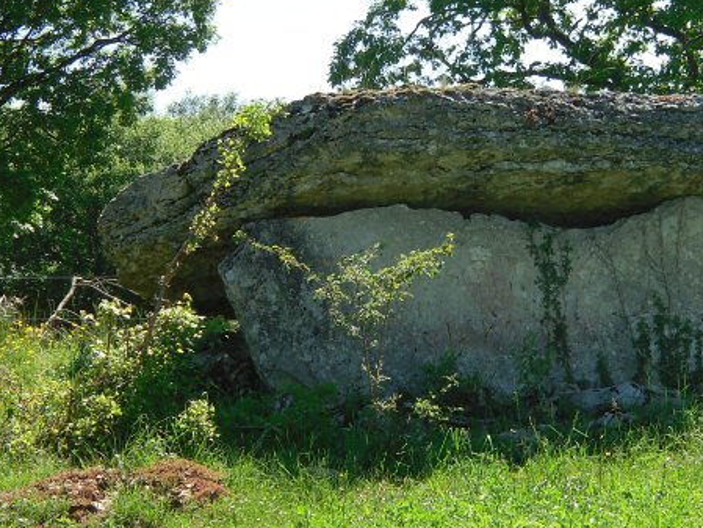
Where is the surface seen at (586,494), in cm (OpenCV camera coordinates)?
(158, 155, 720)

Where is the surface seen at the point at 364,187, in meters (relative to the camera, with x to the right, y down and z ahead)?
(0.13, -0.78, 11.05)

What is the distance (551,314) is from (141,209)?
4507mm

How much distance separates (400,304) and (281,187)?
169 centimetres

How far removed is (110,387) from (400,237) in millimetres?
3239

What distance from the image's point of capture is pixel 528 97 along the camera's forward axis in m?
10.8

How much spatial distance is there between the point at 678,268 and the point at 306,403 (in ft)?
13.9

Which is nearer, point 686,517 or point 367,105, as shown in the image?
point 686,517

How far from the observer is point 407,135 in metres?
10.6

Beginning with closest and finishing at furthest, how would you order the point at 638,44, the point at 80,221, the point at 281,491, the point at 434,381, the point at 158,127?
the point at 281,491 < the point at 434,381 < the point at 638,44 < the point at 80,221 < the point at 158,127

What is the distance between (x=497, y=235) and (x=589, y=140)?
143 centimetres

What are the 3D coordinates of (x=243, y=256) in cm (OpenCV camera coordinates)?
(-108, -8, 1109)

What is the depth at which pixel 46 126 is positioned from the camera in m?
21.9

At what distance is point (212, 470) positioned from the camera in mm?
8547

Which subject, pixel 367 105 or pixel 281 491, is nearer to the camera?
pixel 281 491

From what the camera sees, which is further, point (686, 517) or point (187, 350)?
point (187, 350)

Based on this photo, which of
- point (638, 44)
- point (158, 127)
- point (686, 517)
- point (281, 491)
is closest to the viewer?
point (686, 517)

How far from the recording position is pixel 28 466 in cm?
915

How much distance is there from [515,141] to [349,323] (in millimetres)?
2422

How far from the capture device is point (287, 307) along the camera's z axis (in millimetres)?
10874

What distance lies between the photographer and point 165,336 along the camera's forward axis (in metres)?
10.6

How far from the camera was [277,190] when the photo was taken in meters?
11.0

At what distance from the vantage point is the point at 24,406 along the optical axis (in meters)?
10.1
